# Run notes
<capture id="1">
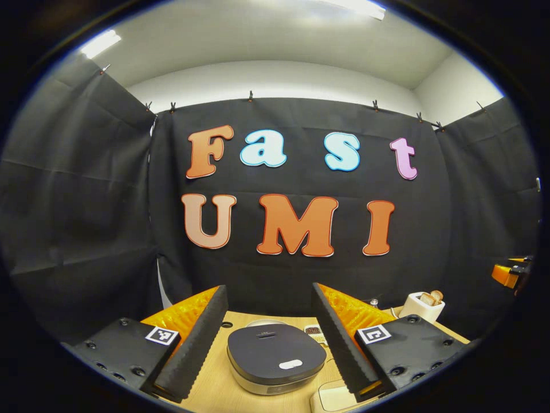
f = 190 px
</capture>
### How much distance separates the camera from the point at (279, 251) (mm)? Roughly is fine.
827 mm.

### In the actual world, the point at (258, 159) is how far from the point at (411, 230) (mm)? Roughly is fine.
925 mm.

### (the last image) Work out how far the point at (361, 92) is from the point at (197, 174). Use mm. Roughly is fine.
1217 mm.

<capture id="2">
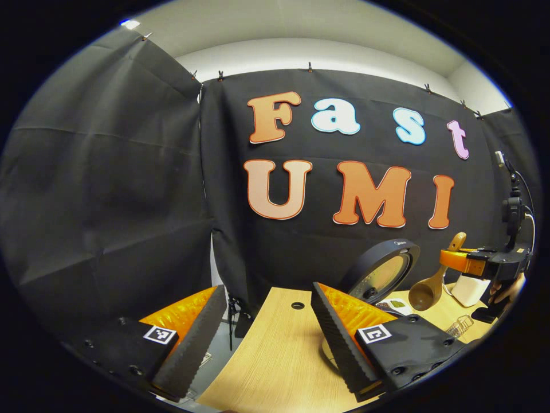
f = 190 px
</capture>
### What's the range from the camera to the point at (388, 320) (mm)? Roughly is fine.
73 mm.

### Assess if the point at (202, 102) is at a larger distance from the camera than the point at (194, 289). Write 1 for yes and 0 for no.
1

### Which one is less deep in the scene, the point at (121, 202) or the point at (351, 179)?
The point at (121, 202).

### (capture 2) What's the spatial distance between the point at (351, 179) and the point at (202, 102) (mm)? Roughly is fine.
962 mm.

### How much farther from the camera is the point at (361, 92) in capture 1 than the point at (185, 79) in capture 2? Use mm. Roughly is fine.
223 mm.

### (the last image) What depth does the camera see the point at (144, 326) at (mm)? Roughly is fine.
58 mm.

